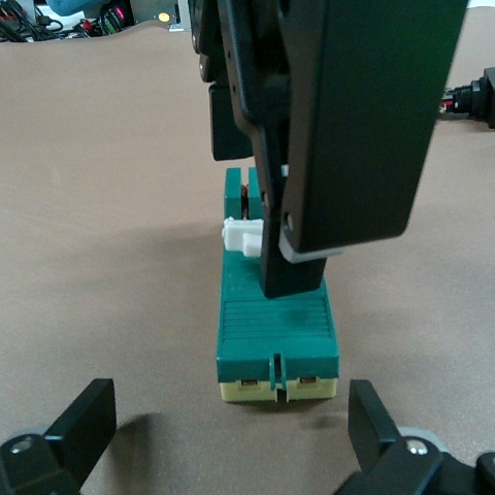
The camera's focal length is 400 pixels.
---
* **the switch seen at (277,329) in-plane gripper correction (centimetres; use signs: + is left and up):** [-1.8, +3.6]
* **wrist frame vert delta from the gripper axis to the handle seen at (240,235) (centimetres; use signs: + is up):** +6.9
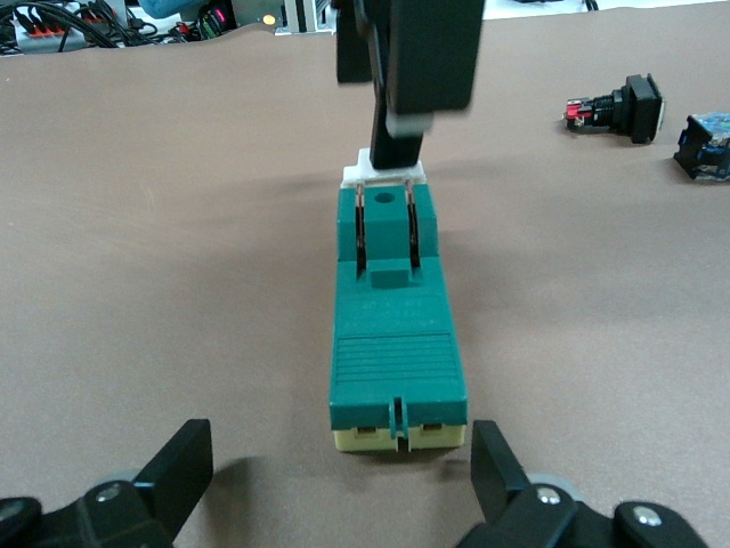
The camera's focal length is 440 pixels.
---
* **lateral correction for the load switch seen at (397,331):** right
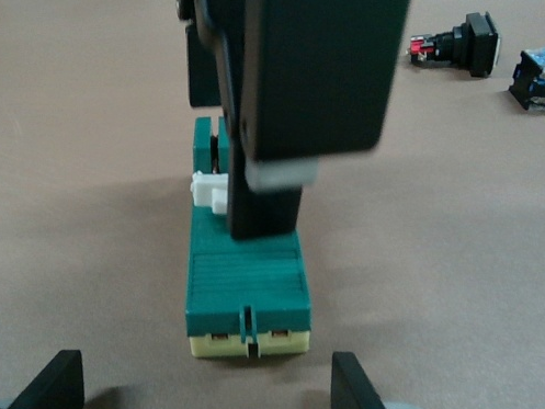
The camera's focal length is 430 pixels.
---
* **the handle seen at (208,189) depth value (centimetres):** 16.0
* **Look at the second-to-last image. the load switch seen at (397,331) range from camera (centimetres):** 15.6
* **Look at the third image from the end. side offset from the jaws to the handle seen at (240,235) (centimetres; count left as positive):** -0.4
